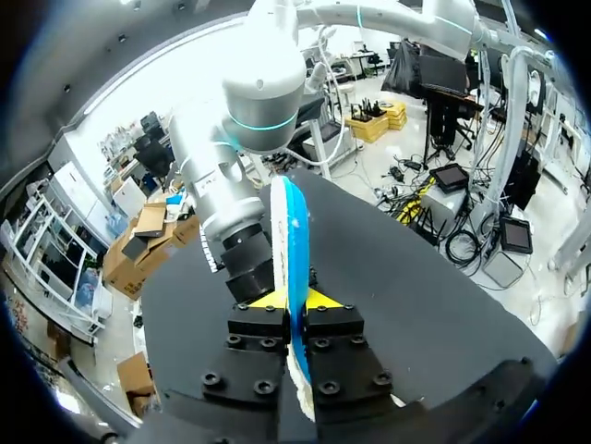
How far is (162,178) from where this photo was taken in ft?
8.807

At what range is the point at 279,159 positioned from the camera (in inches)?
76.98

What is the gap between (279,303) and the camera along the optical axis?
0.294ft

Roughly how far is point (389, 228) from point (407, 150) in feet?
5.974

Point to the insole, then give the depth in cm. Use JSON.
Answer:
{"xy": [294, 232], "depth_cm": 8.4}

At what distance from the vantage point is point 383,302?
0.276 m

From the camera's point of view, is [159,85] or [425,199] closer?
[425,199]

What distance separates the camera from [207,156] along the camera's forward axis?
9.32 inches

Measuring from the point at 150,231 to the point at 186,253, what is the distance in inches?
29.09

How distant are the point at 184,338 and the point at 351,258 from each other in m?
0.404

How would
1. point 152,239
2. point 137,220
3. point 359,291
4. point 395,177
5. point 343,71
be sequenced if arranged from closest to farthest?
point 359,291 < point 152,239 < point 137,220 < point 395,177 < point 343,71

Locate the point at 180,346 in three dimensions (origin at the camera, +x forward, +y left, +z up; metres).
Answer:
(0.306, 0.261, -0.290)

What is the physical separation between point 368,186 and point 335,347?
1614mm

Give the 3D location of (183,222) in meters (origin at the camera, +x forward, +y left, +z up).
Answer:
(1.053, 0.699, -0.034)

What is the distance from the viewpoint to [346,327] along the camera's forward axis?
72 mm

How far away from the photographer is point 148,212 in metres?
1.103

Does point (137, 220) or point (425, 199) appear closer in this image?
point (425, 199)

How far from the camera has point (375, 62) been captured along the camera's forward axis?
4.370 m
